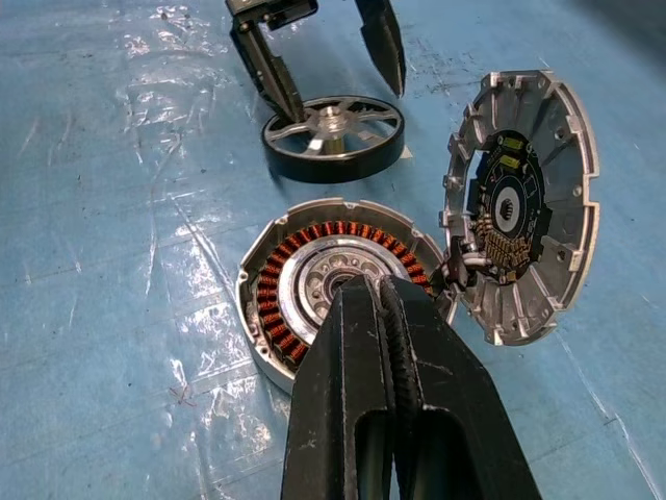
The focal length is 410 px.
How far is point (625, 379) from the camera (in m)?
0.194
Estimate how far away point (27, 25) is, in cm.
31.0
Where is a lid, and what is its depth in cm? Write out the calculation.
Pixel: (518, 216)
Edge pixels: (520, 71), (520, 343)
Span in pixels = 343 − 71 = 272 px
Real span ≈ 8.5 cm
Distance = focal length × real span ÷ span in pixels = 410 × 8.5 ÷ 272 = 12.8 cm
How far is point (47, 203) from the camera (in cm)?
22.0
